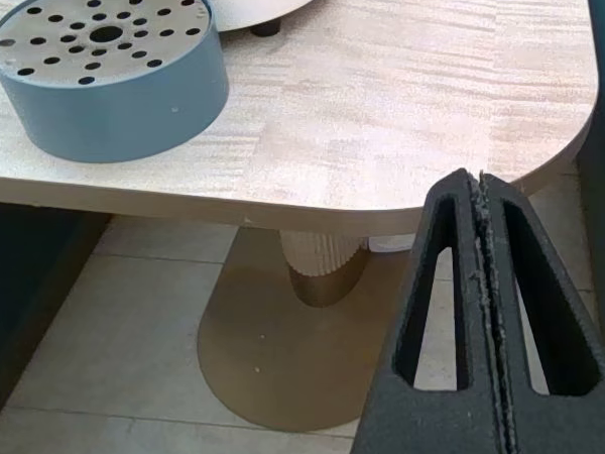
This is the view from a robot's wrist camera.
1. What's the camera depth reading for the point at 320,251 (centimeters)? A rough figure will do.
Approximately 109 cm.
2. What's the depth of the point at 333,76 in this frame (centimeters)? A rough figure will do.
43 cm from the camera.
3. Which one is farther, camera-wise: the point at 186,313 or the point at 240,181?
Looks like the point at 186,313.
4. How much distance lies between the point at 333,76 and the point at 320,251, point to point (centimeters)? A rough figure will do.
I'd say 67 cm.
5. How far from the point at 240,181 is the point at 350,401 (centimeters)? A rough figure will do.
approx 74 cm
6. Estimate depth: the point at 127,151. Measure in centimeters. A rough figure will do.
Roughly 37 cm.
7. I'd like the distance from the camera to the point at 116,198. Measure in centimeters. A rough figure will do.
Close to 37 cm.
